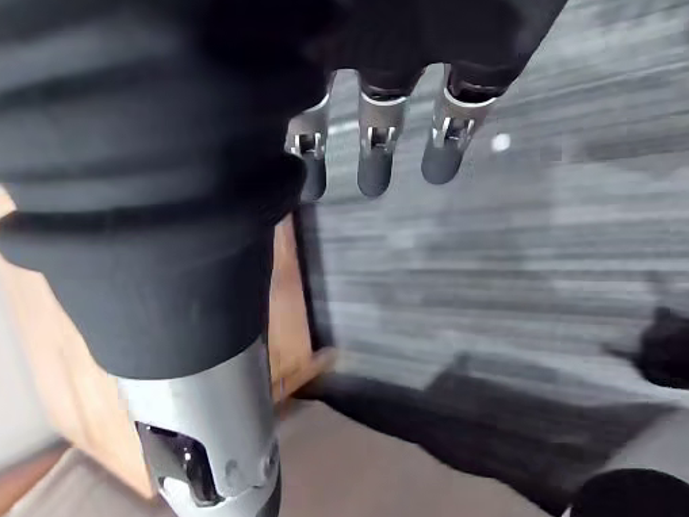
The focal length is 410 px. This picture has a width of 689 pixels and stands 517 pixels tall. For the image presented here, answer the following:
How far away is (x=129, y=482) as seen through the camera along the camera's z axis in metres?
0.654

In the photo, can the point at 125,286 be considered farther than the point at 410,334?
No

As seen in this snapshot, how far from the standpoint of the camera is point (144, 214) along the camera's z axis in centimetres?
5.7

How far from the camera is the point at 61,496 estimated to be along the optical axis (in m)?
0.646

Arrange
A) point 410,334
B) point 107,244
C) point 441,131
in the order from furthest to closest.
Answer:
point 410,334 > point 441,131 > point 107,244

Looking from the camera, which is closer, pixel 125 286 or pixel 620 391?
pixel 125 286

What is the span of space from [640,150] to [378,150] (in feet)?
1.683

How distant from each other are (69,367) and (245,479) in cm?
74.1

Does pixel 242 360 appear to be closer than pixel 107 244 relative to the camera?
No

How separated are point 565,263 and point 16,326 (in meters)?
0.947

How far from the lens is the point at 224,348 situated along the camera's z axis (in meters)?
0.073

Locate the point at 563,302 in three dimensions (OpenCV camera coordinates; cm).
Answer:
(32.1, 6.6, 62.1)

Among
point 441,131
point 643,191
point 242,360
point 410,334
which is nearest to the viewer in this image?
point 242,360

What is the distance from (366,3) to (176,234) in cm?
4.8

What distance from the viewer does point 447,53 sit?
3.46 inches

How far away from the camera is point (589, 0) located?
535mm

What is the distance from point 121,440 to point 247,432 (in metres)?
0.703

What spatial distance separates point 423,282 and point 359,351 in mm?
214

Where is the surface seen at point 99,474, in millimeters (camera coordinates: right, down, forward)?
(-442, 390, 678)

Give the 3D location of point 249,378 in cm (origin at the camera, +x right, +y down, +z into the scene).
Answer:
(-1.9, 2.5, 8.1)

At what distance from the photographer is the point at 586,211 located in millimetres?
582

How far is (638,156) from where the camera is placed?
54.2 centimetres

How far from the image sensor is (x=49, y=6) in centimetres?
4.0
